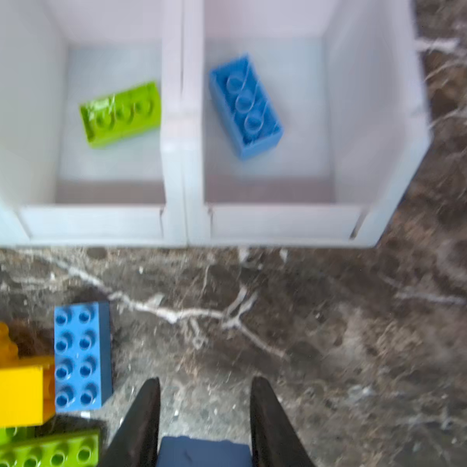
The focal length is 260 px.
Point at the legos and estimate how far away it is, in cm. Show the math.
Position in the image: (81, 355)
Endpoints: (55, 357), (110, 355)
Apparent span = √((110 − 55)² + (357 − 355)²) = 55 px
Real span ≈ 3.6 cm
Distance from the camera = focal length × real span ÷ apparent span = 260 × 3.6 ÷ 55 = 17.0 cm
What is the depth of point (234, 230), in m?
0.165
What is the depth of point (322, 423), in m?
0.181
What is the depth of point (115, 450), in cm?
6.2
